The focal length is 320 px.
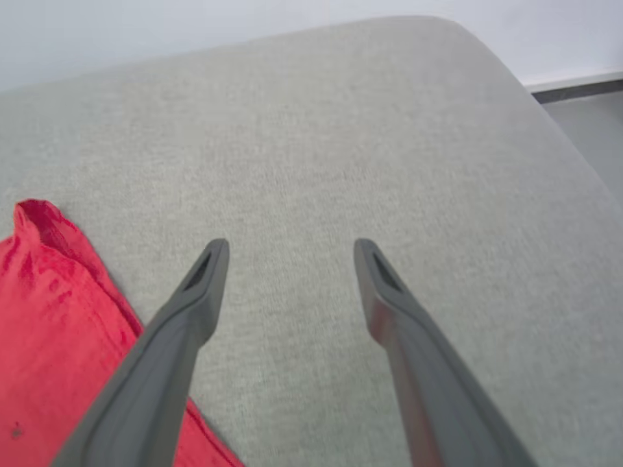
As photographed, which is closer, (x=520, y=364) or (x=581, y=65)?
(x=520, y=364)

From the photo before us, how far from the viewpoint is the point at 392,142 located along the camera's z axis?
0.264 m

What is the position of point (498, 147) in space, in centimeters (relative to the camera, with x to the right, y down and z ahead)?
(14.8, -6.9, 26.1)

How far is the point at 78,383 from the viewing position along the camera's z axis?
0.178 metres

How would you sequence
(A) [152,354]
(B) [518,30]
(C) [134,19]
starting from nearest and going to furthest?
(A) [152,354], (C) [134,19], (B) [518,30]

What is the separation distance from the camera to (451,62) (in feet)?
1.056

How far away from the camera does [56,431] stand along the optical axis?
16.7cm

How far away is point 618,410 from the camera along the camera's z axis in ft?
0.558

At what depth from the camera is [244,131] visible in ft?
0.900

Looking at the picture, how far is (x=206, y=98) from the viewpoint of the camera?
1.001 feet

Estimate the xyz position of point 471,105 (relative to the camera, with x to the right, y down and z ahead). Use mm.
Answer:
(141, -113, 287)

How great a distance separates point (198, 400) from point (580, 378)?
0.696ft

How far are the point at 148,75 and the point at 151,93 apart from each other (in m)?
0.043

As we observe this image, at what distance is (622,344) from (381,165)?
18.2cm

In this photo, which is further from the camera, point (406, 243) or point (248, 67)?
point (248, 67)

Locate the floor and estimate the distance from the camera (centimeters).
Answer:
(619, 161), 66.8 centimeters

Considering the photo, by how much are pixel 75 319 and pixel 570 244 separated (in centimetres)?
33.0

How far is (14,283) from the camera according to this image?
0.205 m
